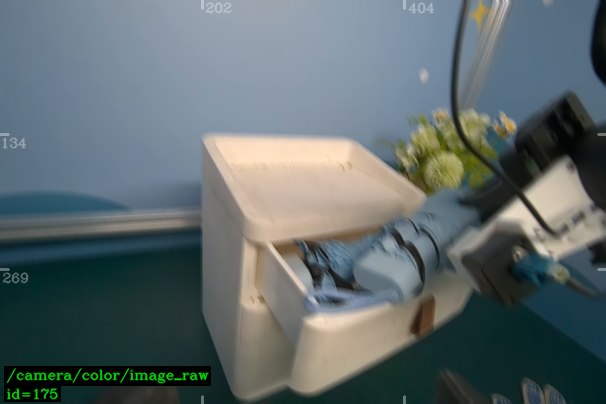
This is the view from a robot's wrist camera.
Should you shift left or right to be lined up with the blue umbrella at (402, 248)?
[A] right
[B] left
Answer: [A] right
